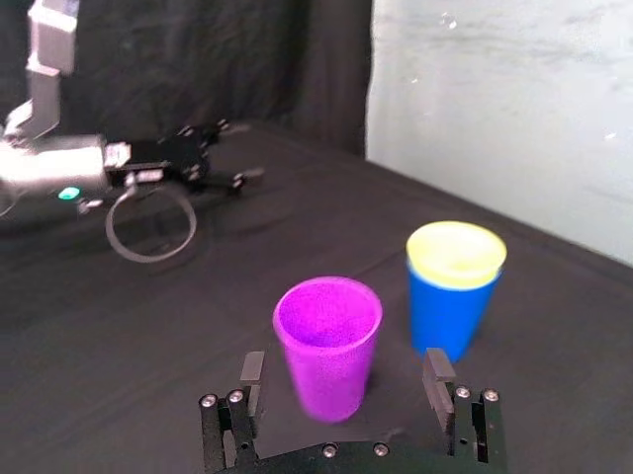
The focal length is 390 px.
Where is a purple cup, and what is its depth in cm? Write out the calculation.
Position in the image: (328, 316)
Edges: (305, 412), (336, 277)
Size in the image = sqrt((336 - 305)^2 + (412 - 277)^2) = 139 px
Real size: about 9.5 cm
Depth = focal length * real size / size in the image = 390 * 9.5 / 139 = 26.7 cm
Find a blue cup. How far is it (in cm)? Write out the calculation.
Position in the image: (456, 259)
Edges: (409, 277), (489, 300)
Size in the image = sqrt((489 - 409)^2 + (300 - 277)^2) = 83 px
Real size: about 5.5 cm
Depth = focal length * real size / size in the image = 390 * 5.5 / 83 = 25.8 cm
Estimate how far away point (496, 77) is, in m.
0.697
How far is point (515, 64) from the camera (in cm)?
66.1
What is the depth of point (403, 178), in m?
0.588
